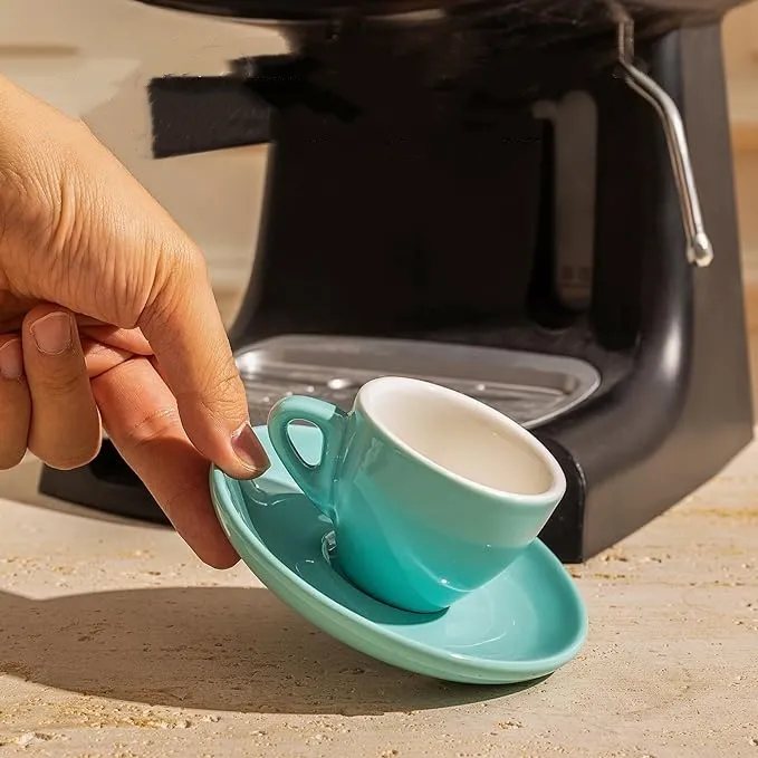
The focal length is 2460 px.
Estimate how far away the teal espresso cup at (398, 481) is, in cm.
73.4
